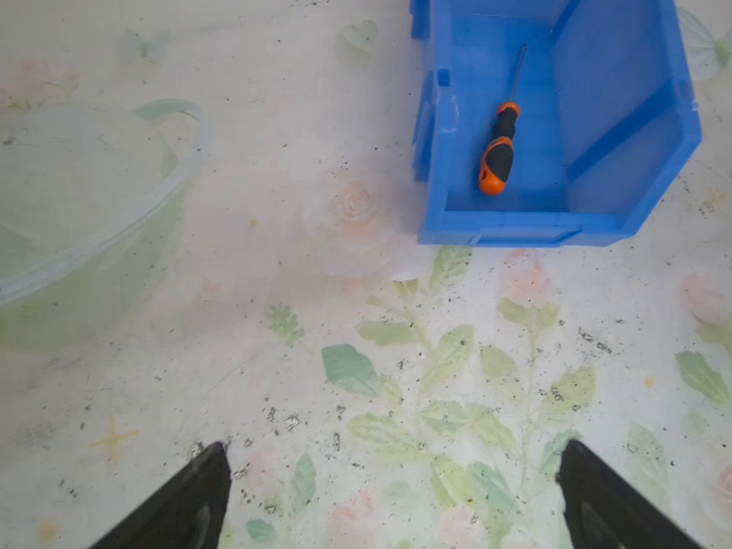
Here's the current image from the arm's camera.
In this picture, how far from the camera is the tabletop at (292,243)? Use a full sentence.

The distance from the camera to the tabletop at (292,243) is 29.3 centimetres.

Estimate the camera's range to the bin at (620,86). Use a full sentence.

The bin at (620,86) is at a depth of 23.1 centimetres.

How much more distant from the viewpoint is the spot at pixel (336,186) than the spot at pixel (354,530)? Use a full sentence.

The front-to-back separation from the spot at pixel (354,530) back to the spot at pixel (336,186) is 5.4 centimetres.

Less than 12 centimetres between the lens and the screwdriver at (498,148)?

no

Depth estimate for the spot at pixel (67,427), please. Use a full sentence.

Along the camera's viewing axis, the spot at pixel (67,427) is 27.3 centimetres out.

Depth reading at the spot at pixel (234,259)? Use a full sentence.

In camera coordinates, the spot at pixel (234,259) has a depth of 29.2 centimetres.

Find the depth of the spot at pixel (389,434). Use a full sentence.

From the viewpoint of this photo, the spot at pixel (389,434) is 25.9 centimetres away.

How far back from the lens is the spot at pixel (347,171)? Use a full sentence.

The distance from the camera to the spot at pixel (347,171) is 30.4 centimetres.

